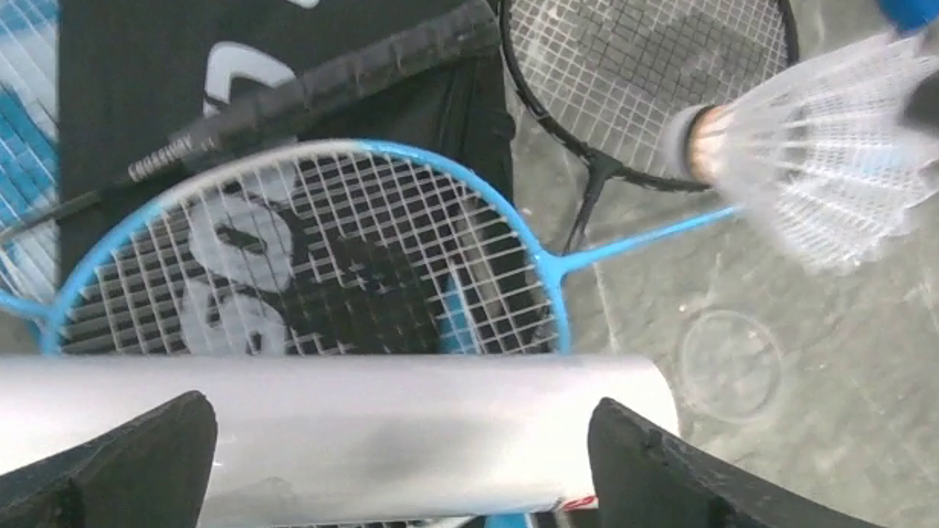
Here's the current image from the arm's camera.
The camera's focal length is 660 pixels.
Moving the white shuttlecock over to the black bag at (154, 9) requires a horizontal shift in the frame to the left.
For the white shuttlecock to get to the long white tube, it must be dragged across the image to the left.
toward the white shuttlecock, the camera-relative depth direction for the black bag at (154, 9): closer
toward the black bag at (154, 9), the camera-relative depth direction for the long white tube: farther
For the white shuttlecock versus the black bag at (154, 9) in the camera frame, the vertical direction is down.
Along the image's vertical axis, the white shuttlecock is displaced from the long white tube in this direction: up.
